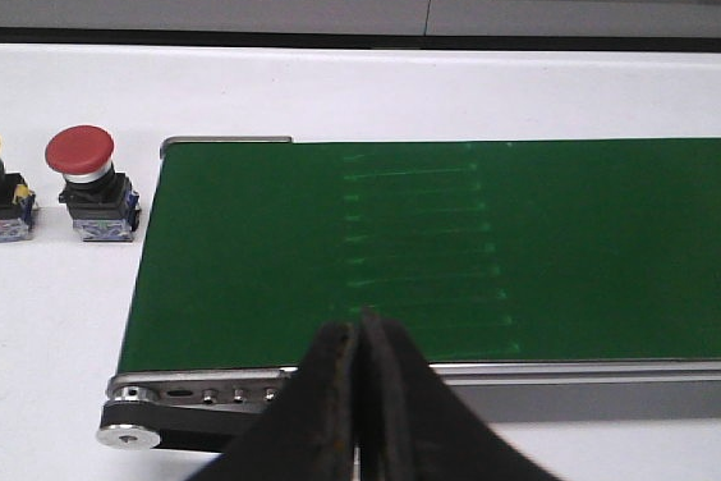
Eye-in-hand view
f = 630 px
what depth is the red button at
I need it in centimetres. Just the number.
36.8

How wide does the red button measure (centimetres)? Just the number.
3.7

